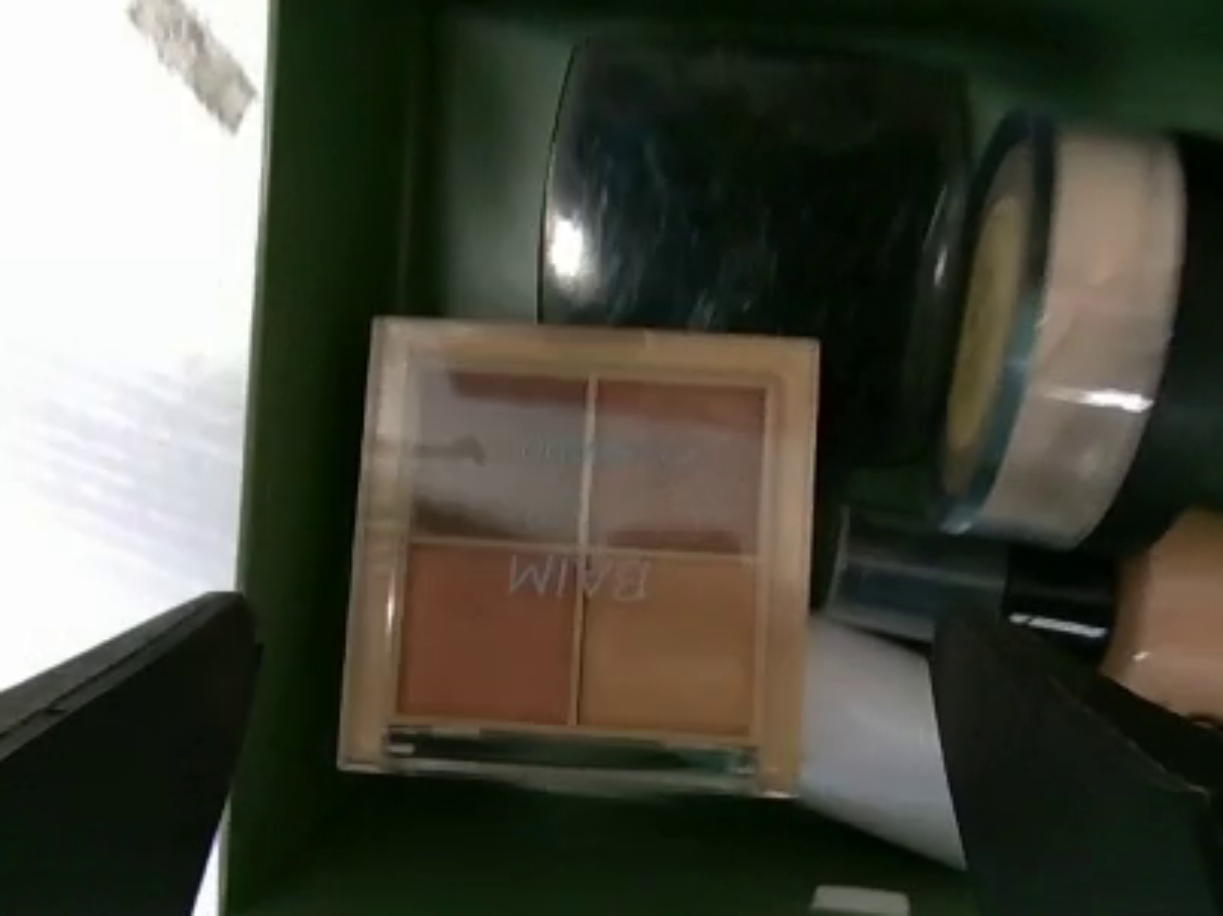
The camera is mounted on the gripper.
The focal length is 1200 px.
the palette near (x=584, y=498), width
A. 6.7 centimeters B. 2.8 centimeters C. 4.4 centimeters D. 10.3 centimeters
A.
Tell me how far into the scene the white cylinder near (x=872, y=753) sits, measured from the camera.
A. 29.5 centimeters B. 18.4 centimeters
B.
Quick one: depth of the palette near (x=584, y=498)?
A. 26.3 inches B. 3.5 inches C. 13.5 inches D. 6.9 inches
D.
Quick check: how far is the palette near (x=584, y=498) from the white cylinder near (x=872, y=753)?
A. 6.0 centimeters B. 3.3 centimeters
A.
